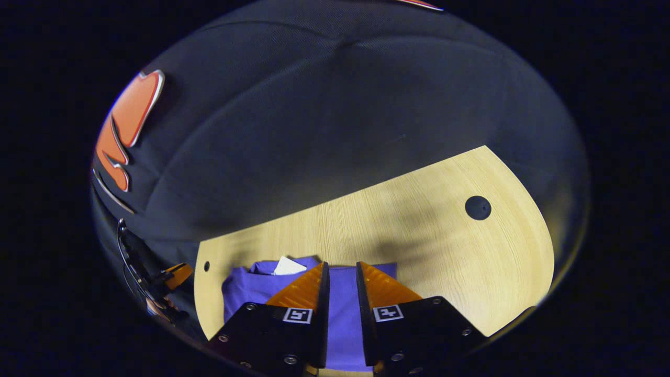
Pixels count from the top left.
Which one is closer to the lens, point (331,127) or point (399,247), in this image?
Point (331,127)
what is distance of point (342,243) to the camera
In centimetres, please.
30.7 cm
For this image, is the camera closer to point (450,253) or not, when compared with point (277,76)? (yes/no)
No
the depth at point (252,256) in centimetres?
37.8 cm
